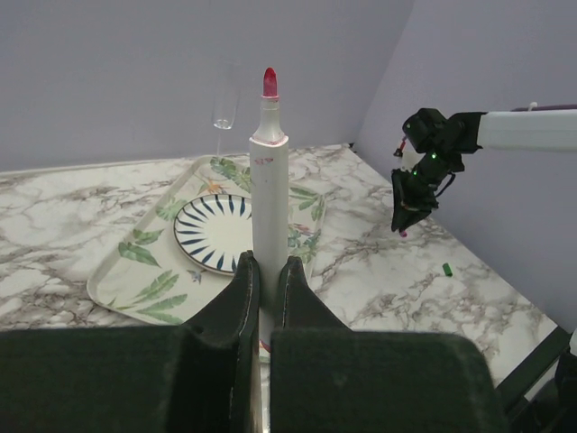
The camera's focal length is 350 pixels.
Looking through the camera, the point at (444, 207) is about 36.2 inches away.
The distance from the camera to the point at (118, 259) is 21.4 inches.
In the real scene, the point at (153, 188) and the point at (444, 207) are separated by 28.0 inches, point to point.
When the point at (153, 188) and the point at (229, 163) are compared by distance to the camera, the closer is the point at (153, 188).
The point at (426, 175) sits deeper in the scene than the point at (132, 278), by 5.2 inches.
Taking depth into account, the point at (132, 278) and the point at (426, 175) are 21.1 inches apart.
